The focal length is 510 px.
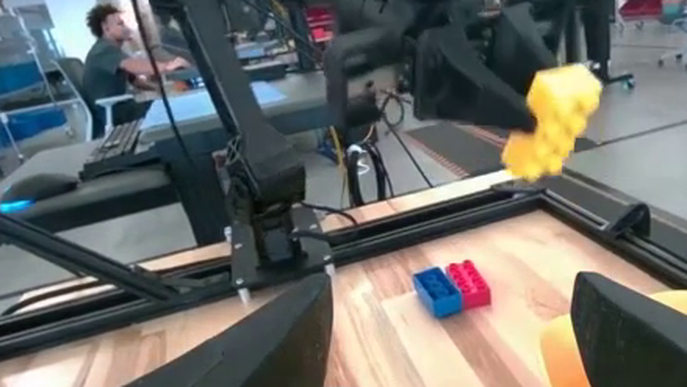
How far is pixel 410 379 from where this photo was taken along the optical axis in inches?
17.08

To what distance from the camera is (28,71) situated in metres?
4.83

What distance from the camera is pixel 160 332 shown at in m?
0.59

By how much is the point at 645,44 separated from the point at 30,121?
6200 millimetres

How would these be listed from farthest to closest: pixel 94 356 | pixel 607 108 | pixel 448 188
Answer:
pixel 607 108
pixel 448 188
pixel 94 356

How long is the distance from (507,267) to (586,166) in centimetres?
271.8

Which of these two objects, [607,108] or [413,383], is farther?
[607,108]

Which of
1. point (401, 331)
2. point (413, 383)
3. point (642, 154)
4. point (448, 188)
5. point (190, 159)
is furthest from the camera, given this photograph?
point (642, 154)

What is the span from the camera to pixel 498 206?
0.69m

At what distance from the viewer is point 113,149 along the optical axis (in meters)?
1.11

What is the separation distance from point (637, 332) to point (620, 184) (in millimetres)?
2955

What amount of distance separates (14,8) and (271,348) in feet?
18.30

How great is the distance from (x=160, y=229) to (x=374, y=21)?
294.8 centimetres

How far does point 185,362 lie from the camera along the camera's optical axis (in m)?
0.07

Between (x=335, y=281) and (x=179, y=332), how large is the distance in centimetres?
18.4

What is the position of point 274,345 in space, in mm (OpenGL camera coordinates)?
(-10, -22, -74)

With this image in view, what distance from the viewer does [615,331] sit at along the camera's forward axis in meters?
0.08

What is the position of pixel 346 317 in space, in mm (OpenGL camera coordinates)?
(5, -133, -544)

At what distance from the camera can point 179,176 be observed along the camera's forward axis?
1.01 meters

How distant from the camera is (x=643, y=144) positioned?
308.2 cm

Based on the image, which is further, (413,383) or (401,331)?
(401,331)

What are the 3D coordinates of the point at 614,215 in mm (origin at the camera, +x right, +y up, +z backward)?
(328, -26, -576)

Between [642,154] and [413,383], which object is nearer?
[413,383]
